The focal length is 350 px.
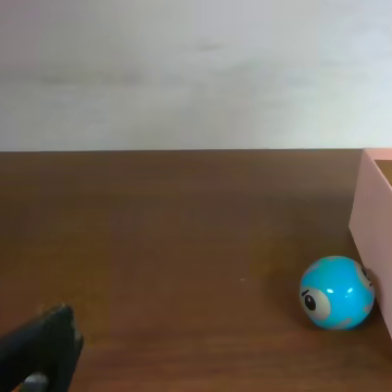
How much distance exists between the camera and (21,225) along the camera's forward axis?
1.487ft

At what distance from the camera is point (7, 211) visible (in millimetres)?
486

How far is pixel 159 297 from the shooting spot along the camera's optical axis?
33.2 centimetres

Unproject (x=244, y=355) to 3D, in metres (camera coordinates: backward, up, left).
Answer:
(-0.270, -0.123, -0.038)

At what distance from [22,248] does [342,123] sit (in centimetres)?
49.6

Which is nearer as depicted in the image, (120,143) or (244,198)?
(244,198)

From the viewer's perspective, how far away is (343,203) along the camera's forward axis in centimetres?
44.6

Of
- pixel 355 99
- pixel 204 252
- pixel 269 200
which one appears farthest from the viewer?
pixel 355 99

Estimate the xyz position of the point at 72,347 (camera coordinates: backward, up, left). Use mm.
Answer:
(-98, -40, 32)

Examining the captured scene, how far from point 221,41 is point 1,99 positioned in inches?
14.49

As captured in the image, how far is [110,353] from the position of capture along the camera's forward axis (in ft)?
0.940

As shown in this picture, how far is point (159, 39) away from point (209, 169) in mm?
208

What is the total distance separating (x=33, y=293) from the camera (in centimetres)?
35.1

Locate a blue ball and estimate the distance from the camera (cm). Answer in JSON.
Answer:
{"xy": [337, 293], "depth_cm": 25.2}

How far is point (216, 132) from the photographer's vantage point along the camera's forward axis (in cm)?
60.5

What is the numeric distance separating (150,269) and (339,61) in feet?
1.385

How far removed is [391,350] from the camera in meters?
0.258

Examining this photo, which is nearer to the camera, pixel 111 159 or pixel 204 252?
pixel 204 252
